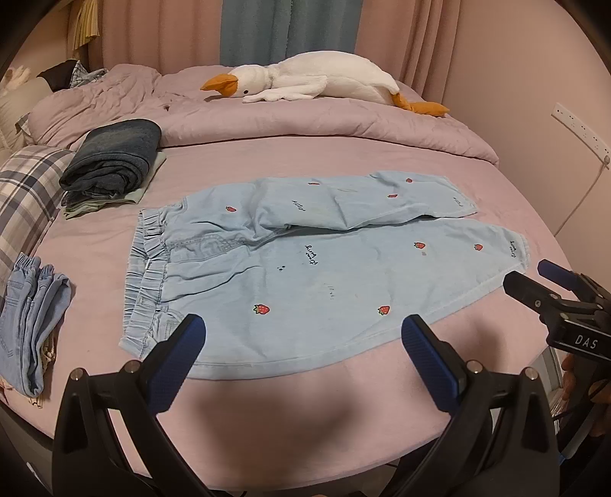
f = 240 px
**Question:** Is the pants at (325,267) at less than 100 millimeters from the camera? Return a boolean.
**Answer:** False

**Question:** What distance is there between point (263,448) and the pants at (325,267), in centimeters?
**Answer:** 22.8

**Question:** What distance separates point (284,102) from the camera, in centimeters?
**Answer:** 55.9

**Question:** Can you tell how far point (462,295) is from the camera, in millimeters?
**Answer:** 292

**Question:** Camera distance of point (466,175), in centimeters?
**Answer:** 55.3

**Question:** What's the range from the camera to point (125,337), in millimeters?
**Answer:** 184

